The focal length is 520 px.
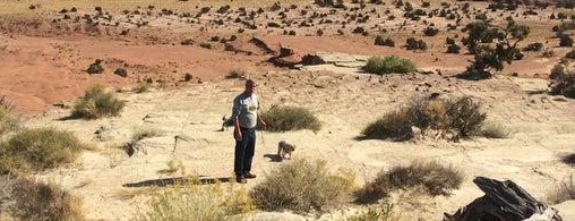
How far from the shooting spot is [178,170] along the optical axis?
9.03 metres

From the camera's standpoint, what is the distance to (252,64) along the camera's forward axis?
22554 millimetres

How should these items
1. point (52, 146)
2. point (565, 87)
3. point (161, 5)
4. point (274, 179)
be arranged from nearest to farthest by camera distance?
point (274, 179) → point (52, 146) → point (565, 87) → point (161, 5)

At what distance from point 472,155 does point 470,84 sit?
23.2 feet

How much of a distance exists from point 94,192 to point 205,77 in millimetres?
12460

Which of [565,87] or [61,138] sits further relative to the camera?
[565,87]

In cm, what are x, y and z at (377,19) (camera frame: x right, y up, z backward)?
(670, 674, -3934)

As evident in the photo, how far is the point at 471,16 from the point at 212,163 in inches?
1453

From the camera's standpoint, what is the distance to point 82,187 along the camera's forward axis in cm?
826

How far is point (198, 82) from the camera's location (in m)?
18.8

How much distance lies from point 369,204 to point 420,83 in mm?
9830

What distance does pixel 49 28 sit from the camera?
3150 cm

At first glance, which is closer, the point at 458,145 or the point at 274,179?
the point at 274,179

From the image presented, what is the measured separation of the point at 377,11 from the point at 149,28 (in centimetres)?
1996

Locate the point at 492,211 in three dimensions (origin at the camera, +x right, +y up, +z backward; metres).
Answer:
(2.19, -1.08, -5.63)

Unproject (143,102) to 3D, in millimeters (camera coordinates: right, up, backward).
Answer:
(-4367, 240, -15714)

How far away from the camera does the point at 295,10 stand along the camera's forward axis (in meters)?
43.6

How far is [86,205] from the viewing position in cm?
743

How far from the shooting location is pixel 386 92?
15.9 metres

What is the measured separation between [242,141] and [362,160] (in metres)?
2.84

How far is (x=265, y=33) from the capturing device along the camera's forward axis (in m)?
32.0

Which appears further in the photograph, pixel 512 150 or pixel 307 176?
pixel 512 150

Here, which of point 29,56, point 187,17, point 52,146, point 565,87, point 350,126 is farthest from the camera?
point 187,17
